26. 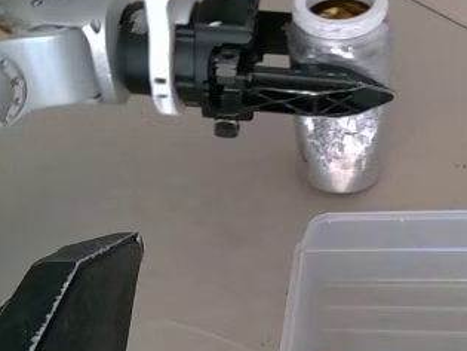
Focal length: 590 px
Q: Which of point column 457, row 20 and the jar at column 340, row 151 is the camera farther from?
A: point column 457, row 20
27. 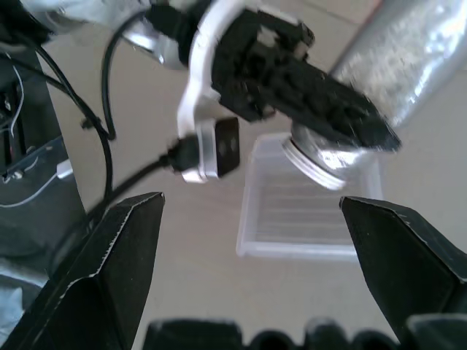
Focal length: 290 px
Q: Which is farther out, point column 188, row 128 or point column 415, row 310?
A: point column 188, row 128
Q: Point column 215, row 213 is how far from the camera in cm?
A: 28.3 centimetres
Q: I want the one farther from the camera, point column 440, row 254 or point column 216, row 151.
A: point column 216, row 151
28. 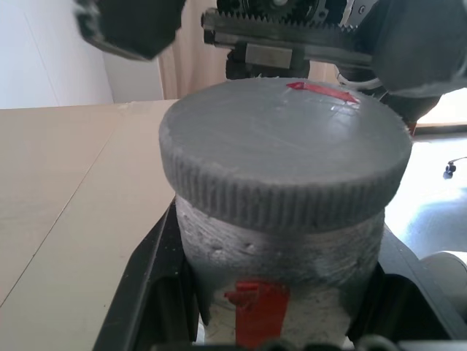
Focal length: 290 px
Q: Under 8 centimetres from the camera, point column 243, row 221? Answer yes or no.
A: yes
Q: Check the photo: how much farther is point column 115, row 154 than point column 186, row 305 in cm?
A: 41.4 centimetres
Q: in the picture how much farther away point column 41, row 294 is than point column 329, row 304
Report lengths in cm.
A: 19.9 centimetres
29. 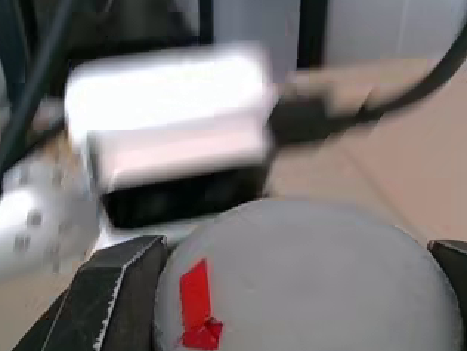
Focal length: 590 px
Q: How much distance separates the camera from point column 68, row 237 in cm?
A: 23.8 centimetres
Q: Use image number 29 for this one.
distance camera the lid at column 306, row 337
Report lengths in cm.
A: 8.2 centimetres
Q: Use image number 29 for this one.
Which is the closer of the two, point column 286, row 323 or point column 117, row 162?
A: point column 286, row 323
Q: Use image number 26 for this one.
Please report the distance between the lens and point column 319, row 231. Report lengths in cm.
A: 30.5 centimetres
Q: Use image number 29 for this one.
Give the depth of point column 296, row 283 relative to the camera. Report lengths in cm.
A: 9.0 centimetres
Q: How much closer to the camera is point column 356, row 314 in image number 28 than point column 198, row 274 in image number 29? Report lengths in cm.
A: 2.7 centimetres
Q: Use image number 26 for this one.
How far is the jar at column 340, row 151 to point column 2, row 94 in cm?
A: 17.3 centimetres
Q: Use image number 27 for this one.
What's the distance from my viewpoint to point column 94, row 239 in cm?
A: 6.6 centimetres
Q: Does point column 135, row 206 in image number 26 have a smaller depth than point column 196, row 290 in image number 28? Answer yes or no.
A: no
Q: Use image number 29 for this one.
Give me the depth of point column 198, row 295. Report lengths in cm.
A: 9.0 centimetres
